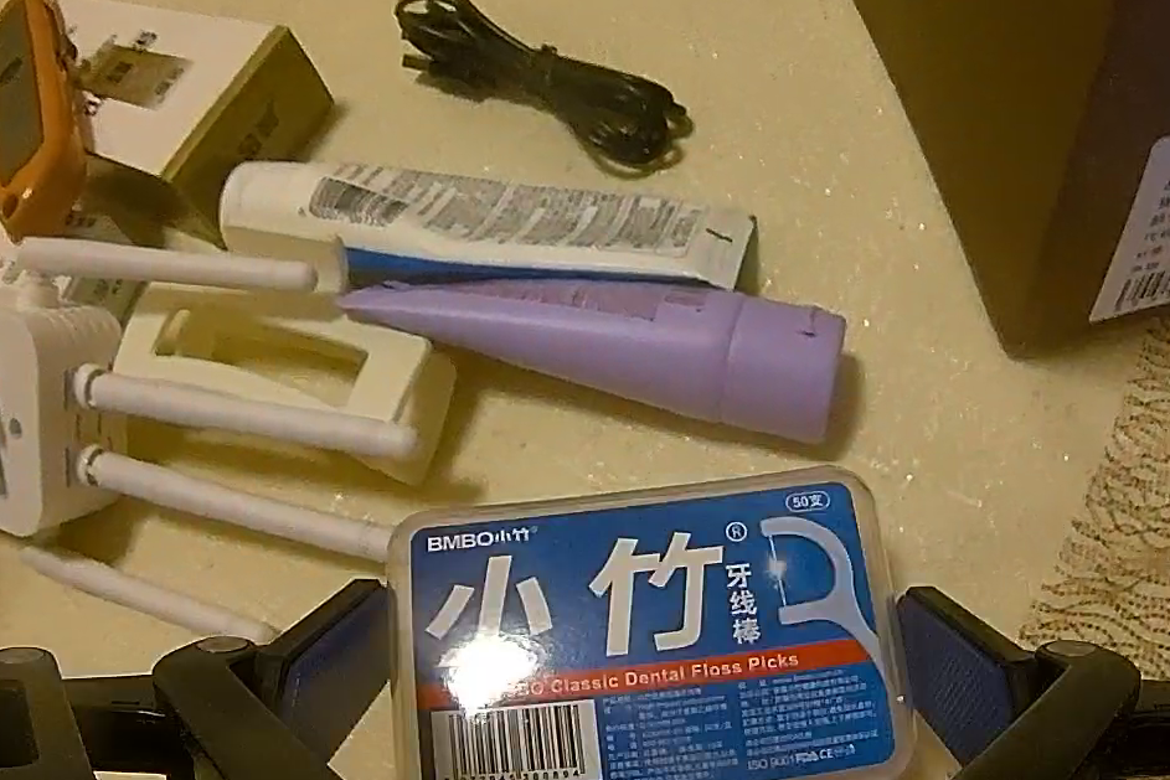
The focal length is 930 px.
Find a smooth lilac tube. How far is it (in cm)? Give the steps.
Position in the image: (692, 350)
Edge pixels: (372, 287), (835, 379)
Apparent size = √((835 - 372)² + (379 - 287)²) = 472 px
Actual size ≈ 10.4 cm
Depth = focal length · actual size / apparent size = 930 · 10.4 / 472 = 20.5 cm
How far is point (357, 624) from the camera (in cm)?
11.9
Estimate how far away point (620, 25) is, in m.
0.280
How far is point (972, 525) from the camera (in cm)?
19.3
